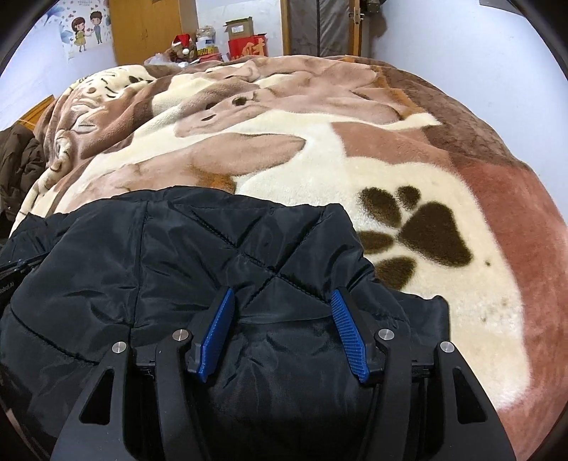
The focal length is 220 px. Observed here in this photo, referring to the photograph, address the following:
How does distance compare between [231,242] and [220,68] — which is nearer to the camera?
[231,242]

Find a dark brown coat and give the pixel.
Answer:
(17,156)

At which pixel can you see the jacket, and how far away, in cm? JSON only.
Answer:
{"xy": [159, 255], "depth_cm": 13.3}

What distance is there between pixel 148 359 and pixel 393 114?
0.43 metres

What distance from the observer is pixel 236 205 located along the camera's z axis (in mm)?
157

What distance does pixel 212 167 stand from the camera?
245 mm

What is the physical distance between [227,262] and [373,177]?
0.17 metres

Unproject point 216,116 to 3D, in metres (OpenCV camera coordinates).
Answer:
(-0.131, -0.239, 0.369)

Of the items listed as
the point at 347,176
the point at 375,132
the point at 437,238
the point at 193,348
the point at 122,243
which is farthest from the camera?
the point at 375,132

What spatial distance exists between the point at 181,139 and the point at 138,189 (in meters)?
0.15

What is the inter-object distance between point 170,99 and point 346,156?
0.46 metres

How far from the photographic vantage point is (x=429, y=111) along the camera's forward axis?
0.28 metres

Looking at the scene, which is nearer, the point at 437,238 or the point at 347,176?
the point at 437,238

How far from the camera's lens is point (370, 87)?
1.348ft

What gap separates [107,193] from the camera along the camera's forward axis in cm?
25.7

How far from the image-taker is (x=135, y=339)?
10.5 cm

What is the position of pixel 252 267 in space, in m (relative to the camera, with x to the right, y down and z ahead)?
(-0.019, 0.019, 0.134)

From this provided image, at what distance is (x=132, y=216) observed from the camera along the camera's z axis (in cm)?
14.6

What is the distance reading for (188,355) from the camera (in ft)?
0.22
